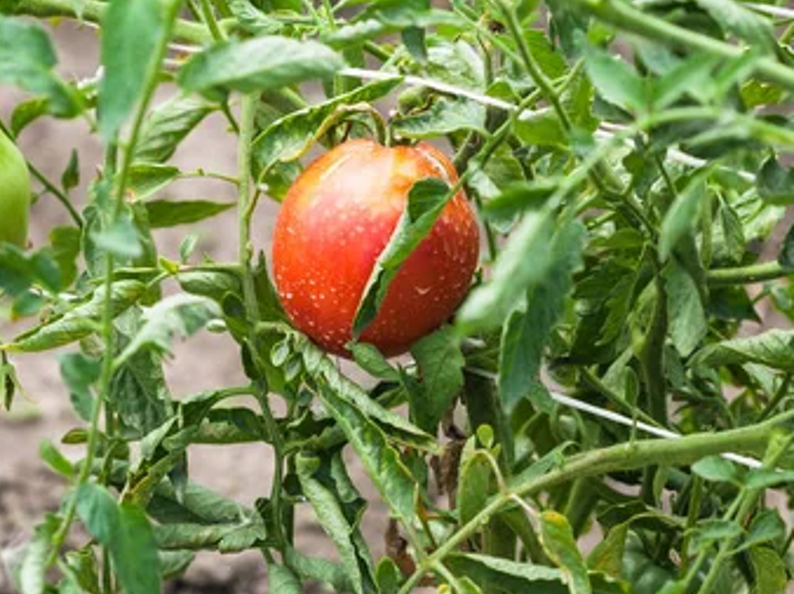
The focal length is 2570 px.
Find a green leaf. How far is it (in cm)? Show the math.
Position in the image: (539, 318)
Endpoints: (506, 409), (574, 221)
Span in pixels = √((574 - 506)² + (409 - 221)²) = 200 px
Physical span ≈ 6.5 cm
Distance from the camera = focal length · physical span / span in pixels = 2570 · 6.5 / 200 = 83.5 cm
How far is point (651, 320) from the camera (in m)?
0.992
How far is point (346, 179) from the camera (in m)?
0.947
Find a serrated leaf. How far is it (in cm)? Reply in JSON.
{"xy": [1, 48], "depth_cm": 79.9}
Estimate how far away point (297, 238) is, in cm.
95.4
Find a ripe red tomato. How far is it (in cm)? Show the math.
Position in the image: (360, 235)
Endpoints: (339, 353), (400, 149)
Span in pixels = √((400 - 339)² + (353 - 149)²) = 213 px
Physical span ≈ 7.8 cm
Distance from the camera = focal length · physical span / span in pixels = 2570 · 7.8 / 213 = 94.1 cm
